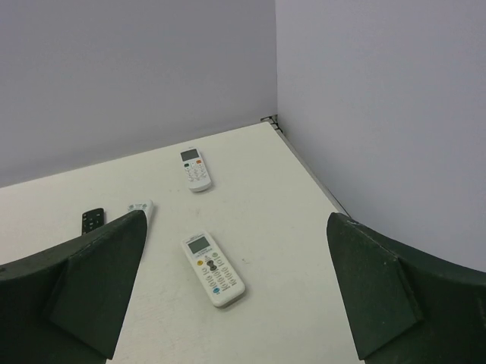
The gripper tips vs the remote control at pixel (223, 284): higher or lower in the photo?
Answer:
Higher
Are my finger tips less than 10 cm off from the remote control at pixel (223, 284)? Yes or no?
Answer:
No
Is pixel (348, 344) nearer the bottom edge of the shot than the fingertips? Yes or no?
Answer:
Yes
